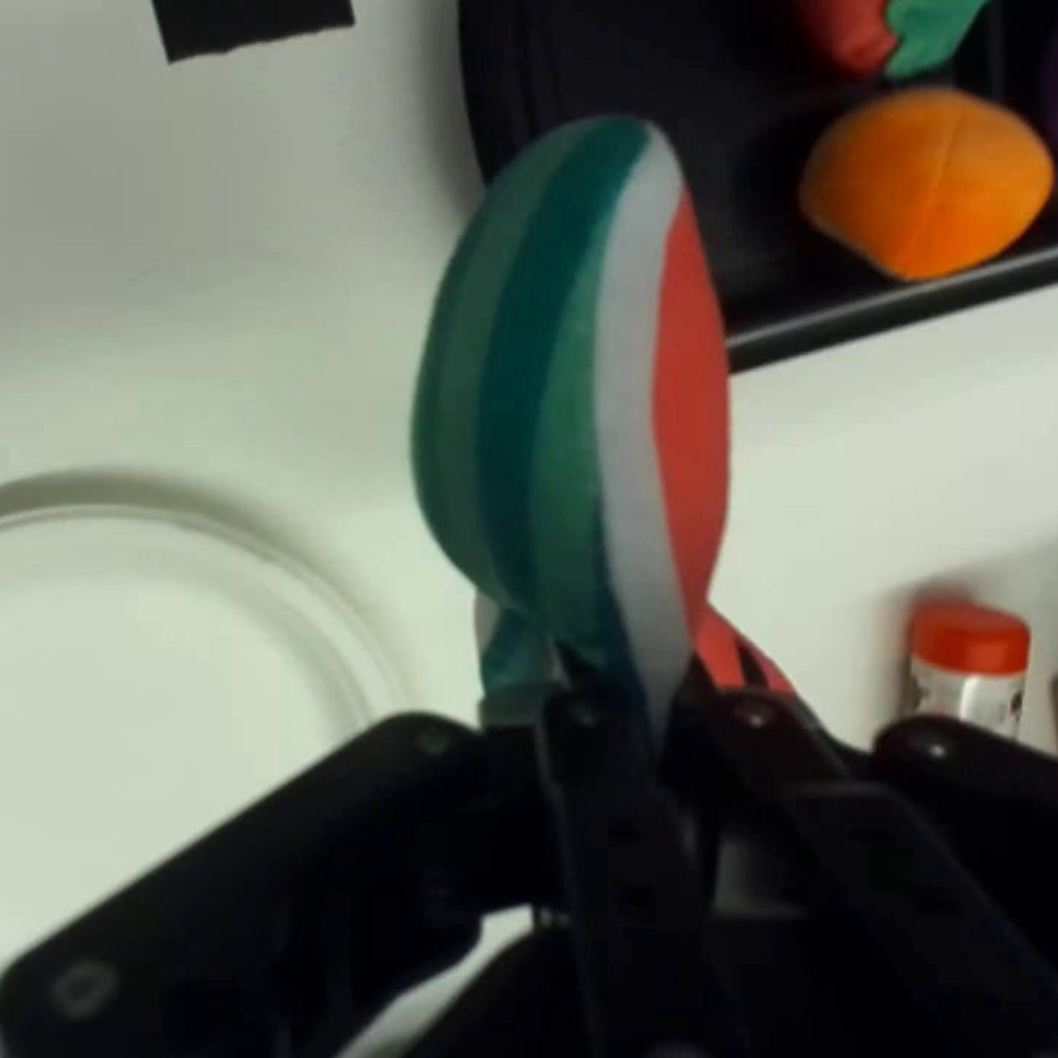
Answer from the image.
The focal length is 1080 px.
1. To pick up the plump orange fruit at x=927, y=184, how wide is it across? Tell me briefly.
I'd estimate 56 mm.
2. If I'm looking through this camera, how far away is the black tray at x=520, y=72? Tell me briefly.
Roughly 268 mm from the viewpoint.
3. What distance separates the plate at x=90, y=736 from the camera? Tell me briefly.
I'd say 321 mm.
